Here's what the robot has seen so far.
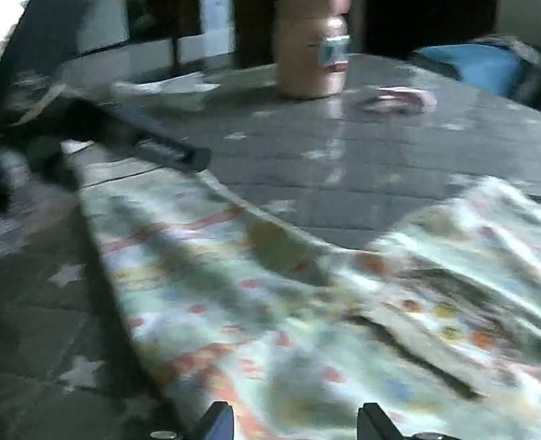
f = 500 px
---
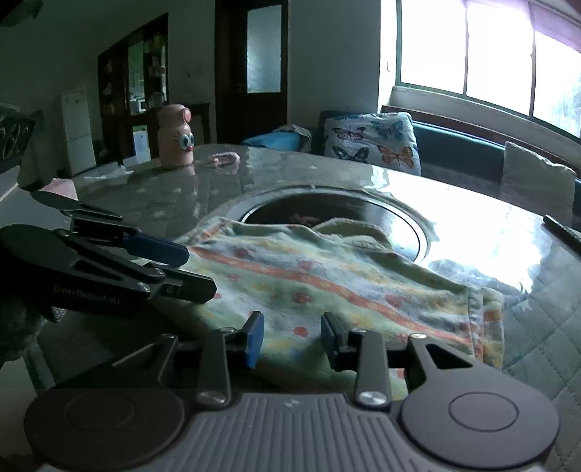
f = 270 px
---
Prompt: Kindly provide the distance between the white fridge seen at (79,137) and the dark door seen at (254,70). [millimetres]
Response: 3263

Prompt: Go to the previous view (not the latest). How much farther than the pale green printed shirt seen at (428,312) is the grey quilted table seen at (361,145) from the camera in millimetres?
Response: 212

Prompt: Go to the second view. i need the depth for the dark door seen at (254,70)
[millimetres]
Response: 2603

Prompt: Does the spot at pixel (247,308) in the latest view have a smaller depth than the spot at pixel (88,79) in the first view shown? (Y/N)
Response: Y.

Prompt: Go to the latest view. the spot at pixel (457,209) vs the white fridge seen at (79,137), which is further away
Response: white fridge seen at (79,137)

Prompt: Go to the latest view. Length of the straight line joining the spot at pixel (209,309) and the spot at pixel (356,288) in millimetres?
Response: 112

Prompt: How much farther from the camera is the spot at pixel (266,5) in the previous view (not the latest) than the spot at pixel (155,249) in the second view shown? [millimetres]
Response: 2993

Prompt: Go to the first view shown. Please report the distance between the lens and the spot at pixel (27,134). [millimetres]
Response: 239

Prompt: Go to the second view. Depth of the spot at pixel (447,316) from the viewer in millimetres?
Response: 187

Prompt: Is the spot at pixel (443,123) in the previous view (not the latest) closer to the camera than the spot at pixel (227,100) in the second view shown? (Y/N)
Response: Y.

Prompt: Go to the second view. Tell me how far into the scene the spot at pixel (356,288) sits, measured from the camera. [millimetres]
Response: 206

